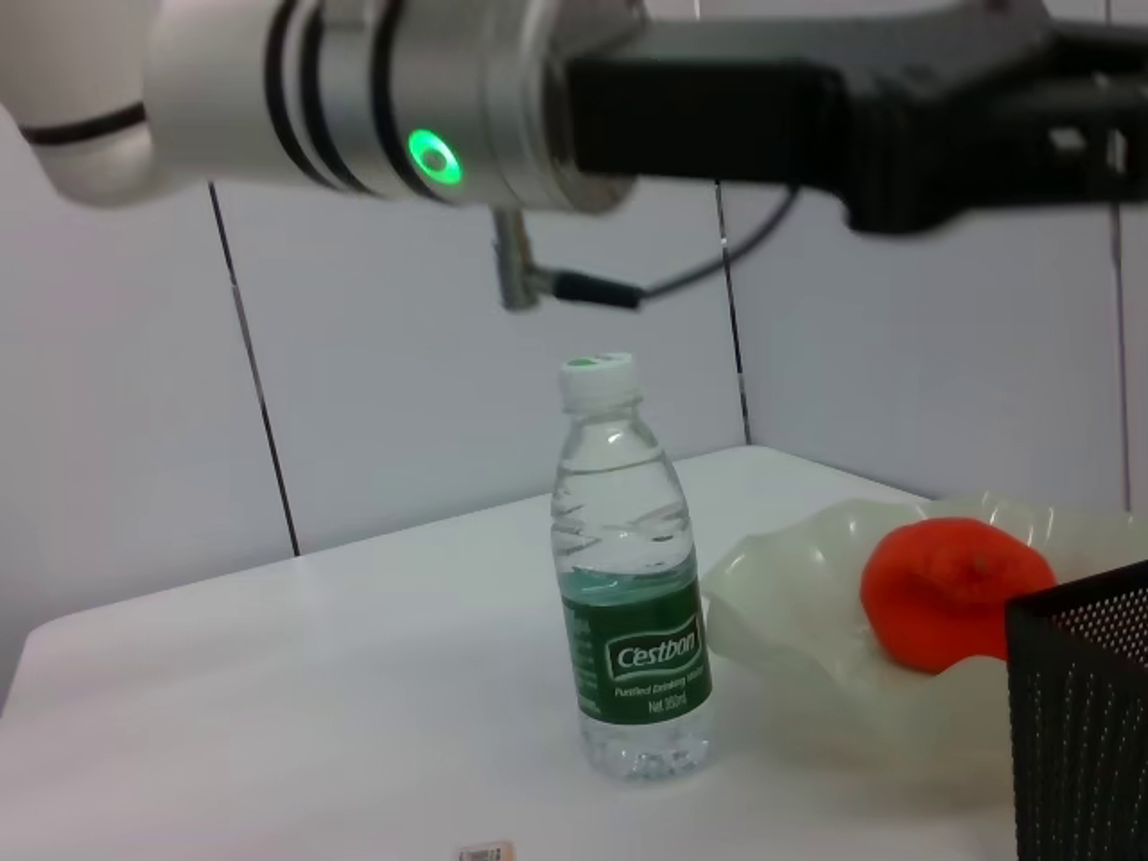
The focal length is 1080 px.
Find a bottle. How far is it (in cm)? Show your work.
Position in the image: (623, 537)
Endpoints: (593, 357), (659, 777)
Size in pixels = √((659 − 593)² + (777 − 357)²) = 425 px
Actual size ≈ 18.0 cm
Distance from the camera = focal length × actual size / size in pixels = 1080 × 18.0 / 425 = 45.7 cm
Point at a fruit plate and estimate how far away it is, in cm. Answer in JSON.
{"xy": [786, 617], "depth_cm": 54.9}
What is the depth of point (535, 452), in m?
0.929
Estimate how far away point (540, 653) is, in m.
0.612
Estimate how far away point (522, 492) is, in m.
0.931
